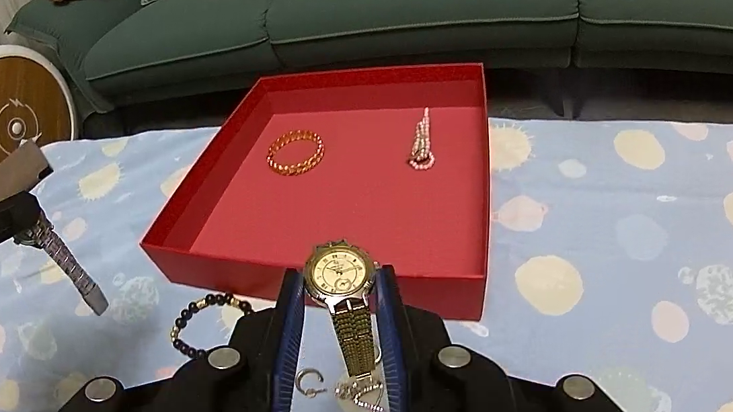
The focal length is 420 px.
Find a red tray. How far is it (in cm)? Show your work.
Location: (237, 222)
Edges: (192, 168), (489, 193)
Apparent size = √((489 − 192)² + (193 − 168)²) = 298 px
True size ≈ 25.0 cm
Depth = focal length × true size / apparent size = 420 × 25.0 / 298 = 35.2 cm
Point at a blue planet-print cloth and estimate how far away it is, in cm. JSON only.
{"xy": [678, 243], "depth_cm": 22.1}
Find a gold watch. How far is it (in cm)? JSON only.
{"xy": [338, 273], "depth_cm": 12.6}
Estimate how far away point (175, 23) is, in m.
1.035
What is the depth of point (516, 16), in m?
0.748
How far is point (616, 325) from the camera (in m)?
0.198
